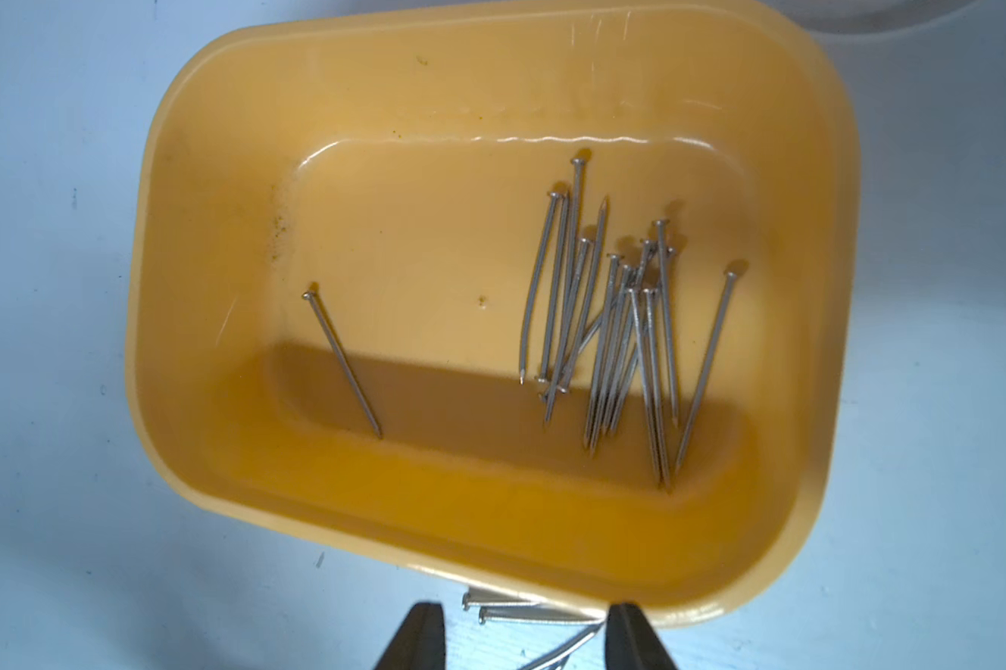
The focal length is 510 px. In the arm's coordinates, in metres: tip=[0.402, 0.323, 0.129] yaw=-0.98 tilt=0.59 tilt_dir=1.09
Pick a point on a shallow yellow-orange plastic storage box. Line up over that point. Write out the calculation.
Shallow yellow-orange plastic storage box: pixel (360, 151)
Going straight down, the gripper lands at: (610, 487)
Error right in the image ≈ -0.114 m
Error up in the image ≈ 0.138 m
Image right, in the arm's axes = (cos(yaw), sin(yaw)) = (cos(-0.98), sin(-0.98)) = (0.557, -0.830)
Image up, in the arm's axes = (-sin(yaw), cos(yaw)) = (0.830, 0.557)
Move = error right × image right + error up × image up = -0.114 × (0.557, -0.830) + 0.138 × (0.830, 0.557) = (0.051, 0.171) m
New position = tip + move = (0.402, 0.323) + (0.051, 0.171) = (0.453, 0.494) m
Length of the move = √(0.051² + 0.171²) = 0.178 m
Lined up before moving (within 0.02 m)? 0.178 ≥ 0.02, so no
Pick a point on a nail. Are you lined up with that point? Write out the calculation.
Nail: pixel (309, 294)
Going straight down, the gripper lands at: (610, 487)
Error right in the image ≈ -0.141 m
Error up in the image ≈ 0.077 m
Image right, in the arm's axes = (cos(yaw), sin(yaw)) = (cos(-0.98), sin(-0.98)) = (0.557, -0.830)
Image up, in the arm's axes = (-sin(yaw), cos(yaw)) = (0.830, 0.557)
Move = error right × image right + error up × image up = -0.141 × (0.557, -0.830) + 0.077 × (0.830, 0.557) = (-0.015, 0.160) m
New position = tip + move = (0.402, 0.323) + (-0.015, 0.160) = (0.387, 0.483) m
Length of the move = √((-0.015)² + 0.160²) = 0.161 m
Lined up (within 0.02 m)? 0.161 ≥ 0.02, so no
